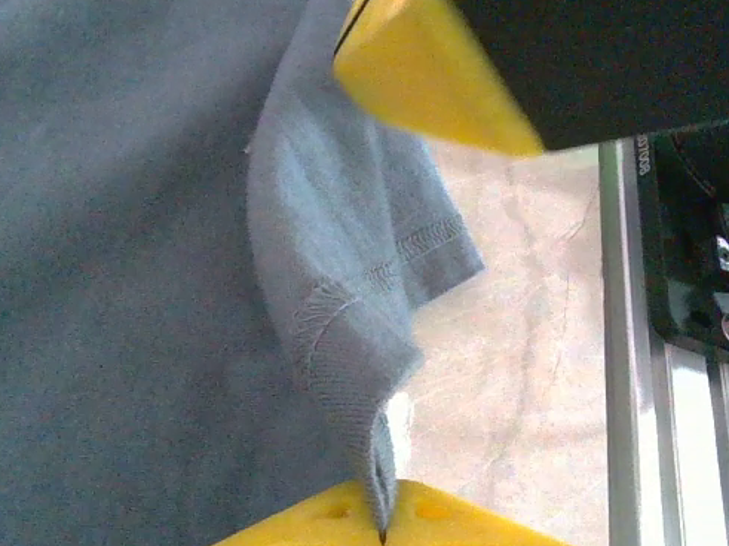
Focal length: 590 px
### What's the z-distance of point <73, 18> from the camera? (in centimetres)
17.7

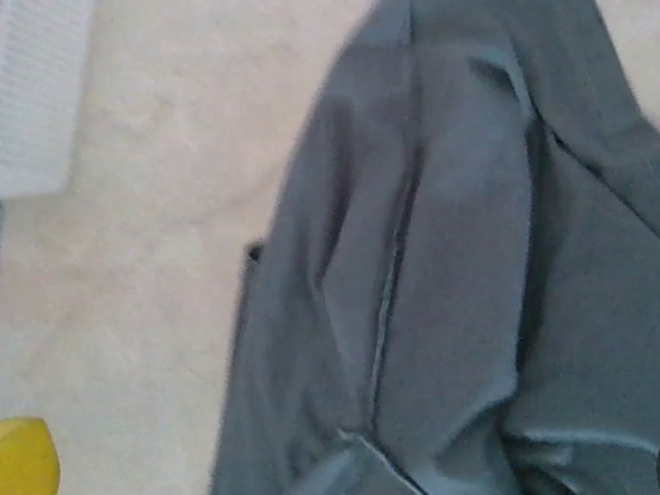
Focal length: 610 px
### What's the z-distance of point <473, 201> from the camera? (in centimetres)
32.1

